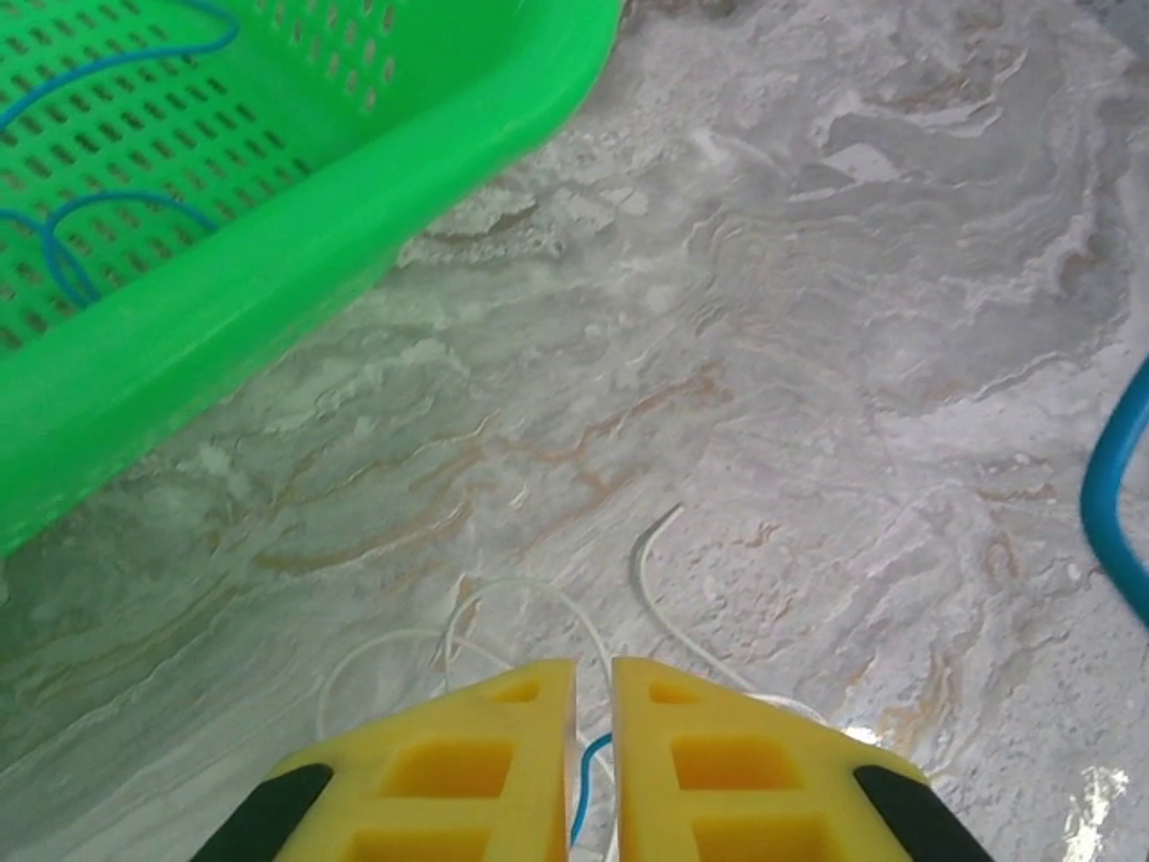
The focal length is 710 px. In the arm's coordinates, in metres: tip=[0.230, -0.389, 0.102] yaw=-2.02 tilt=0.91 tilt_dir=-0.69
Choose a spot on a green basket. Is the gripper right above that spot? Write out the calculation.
Green basket: at (349, 117)
Going straight down, the gripper lands at: (490, 721)
Error right in the picture ~ -0.054 m
Error up in the picture ~ 0.158 m
Picture right, in the arm's axes = (cos(yaw), sin(yaw)) = (cos(-2.02), sin(-2.02)) = (-0.434, -0.901)
Picture up, in the arm's axes = (-sin(yaw), cos(yaw)) = (0.901, -0.434)
Move = error right * picture right + error up * picture up = -0.054 * (-0.434, -0.901) + 0.158 * (0.901, -0.434) = (0.166, -0.020) m
Target = tip + move = (0.230, -0.389) + (0.166, -0.020) = (0.396, -0.409) m
Distance to move = sqrt(0.166**2 + (-0.020)**2) = 0.167 m
Lined up (within 0.02 m)? 0.167 >= 0.02, so no
